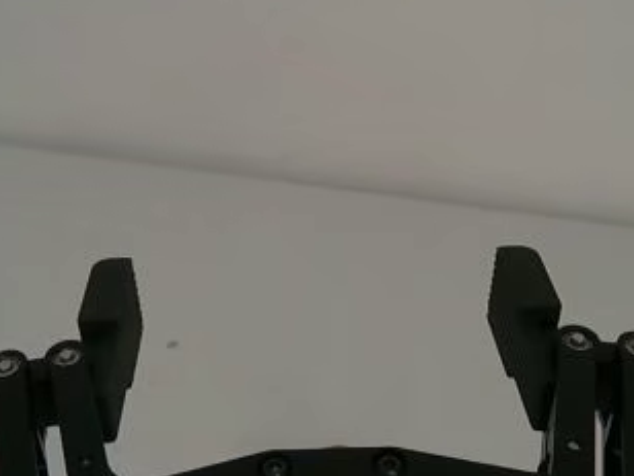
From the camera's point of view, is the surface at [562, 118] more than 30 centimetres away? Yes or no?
yes
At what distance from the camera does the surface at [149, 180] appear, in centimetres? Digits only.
49.9
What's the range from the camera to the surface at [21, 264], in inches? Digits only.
16.7
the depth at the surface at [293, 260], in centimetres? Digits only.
44.4
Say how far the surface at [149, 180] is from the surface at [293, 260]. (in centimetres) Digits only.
11.7
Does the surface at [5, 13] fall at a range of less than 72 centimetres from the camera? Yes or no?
yes
